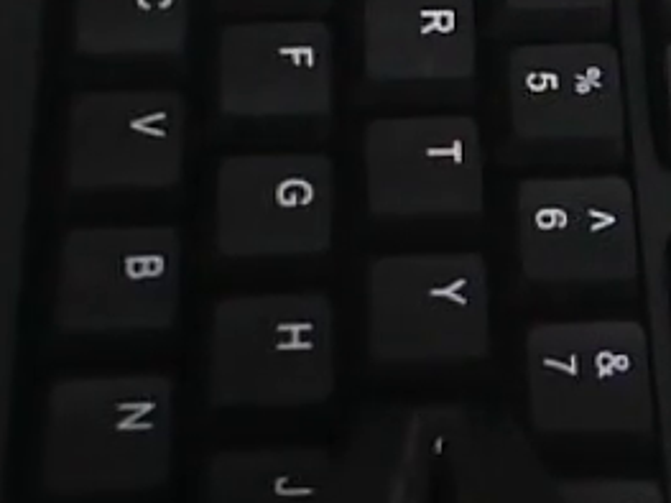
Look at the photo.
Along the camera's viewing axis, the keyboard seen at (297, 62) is 17 cm out.
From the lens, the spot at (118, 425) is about 15 cm away.
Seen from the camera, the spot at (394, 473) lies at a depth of 10 cm.
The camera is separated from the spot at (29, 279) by 16 cm.
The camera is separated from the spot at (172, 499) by 15 cm.
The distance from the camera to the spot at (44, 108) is 17 cm.
